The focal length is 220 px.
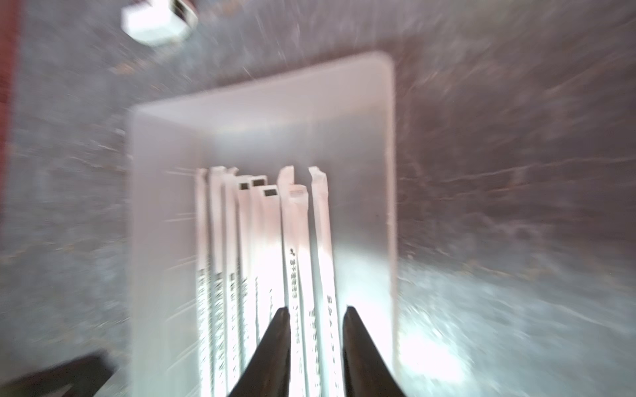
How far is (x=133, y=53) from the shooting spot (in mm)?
245

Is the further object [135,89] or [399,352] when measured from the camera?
[135,89]

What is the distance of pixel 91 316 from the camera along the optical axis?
261 millimetres

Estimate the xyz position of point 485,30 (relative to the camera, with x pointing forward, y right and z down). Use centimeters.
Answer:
(13.9, 10.7, -9.6)

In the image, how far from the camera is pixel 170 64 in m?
0.23

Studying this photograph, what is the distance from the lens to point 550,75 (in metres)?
0.13

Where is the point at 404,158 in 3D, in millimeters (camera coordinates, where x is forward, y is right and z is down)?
(152, 62, -23)

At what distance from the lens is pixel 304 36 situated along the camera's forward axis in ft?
0.58

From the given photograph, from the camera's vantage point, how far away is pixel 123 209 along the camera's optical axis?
0.25 m

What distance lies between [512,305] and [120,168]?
1.203 ft

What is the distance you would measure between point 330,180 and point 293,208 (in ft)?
0.12

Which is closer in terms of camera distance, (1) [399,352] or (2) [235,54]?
(1) [399,352]

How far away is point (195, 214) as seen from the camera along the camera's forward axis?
0.21 m

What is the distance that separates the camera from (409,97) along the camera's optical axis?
0.15 m

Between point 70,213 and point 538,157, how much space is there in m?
0.46

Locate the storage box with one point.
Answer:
(276, 113)
